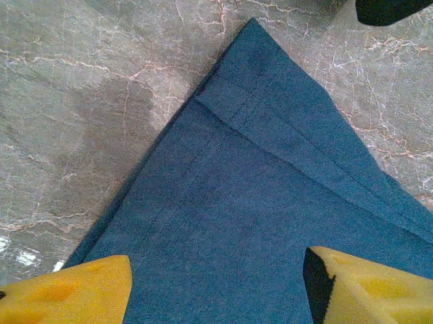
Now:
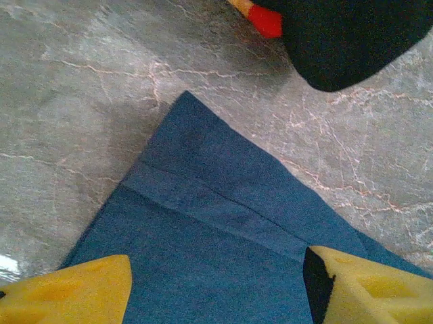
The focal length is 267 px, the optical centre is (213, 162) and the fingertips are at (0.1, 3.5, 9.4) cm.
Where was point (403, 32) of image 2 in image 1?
out of view
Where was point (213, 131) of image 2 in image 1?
[274, 59]
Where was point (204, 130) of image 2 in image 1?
[267, 56]
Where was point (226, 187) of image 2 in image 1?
[283, 111]
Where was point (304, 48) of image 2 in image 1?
out of view
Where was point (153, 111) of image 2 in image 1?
[219, 36]
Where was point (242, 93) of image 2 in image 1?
[296, 29]
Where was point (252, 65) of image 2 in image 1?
[306, 2]
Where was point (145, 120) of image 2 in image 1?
[212, 44]
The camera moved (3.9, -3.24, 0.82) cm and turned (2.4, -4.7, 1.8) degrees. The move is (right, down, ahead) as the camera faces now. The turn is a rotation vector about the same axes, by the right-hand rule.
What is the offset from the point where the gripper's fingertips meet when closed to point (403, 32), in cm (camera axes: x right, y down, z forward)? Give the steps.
Match in image 1: out of view, so can't triangulate
Depth by eye ≈ 8.3 cm
Right of the camera = (x - centre x) · depth / focal length = (403 - 213) · 8.3 / 267 = 5.9 cm
Down from the camera = (y - centre y) · depth / focal length = (32 - 162) · 8.3 / 267 = -4.0 cm
From the fingertips = (right, down, depth) - fingertips = (5.9, -4.0, 8.3) - (0.1, 3.5, 9.4) = (5.8, -7.5, -1.1) cm
Would closing now pinch that exact spot? no
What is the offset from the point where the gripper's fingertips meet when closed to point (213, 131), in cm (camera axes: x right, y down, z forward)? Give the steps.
Match in image 1: (274, 59)
Lens distortion: small
Without the rotation = (274, 59) rotated by (-2.4, 4.7, -1.8) degrees = (293, 67)
Parallax in x = 293 - 213 = 80 px
Pixels from centre = 293 - 213 = 80 px
Depth = (focal length · move right - pixels from centre · move ahead) / parallax = (267 · 3.9 - 80 · 0.82) / 80 = (1041.3 - 65.6) / 80 = 975.7 / 80 = 12.2 cm
Right of the camera = (x - centre x) · depth / focal length = (213 - 213) · 12.2 / 267 = 0.0 cm
Down from the camera = (y - centre y) · depth / focal length = (131 - 162) · 12.2 / 267 = -1.4 cm
From the fingertips = (right, down, depth) - fingertips = (0.0, -1.4, 12.2) - (0.1, 3.5, 9.4) = (-0.1, -4.9, 2.8) cm
Would closing now pinch that exact spot? no
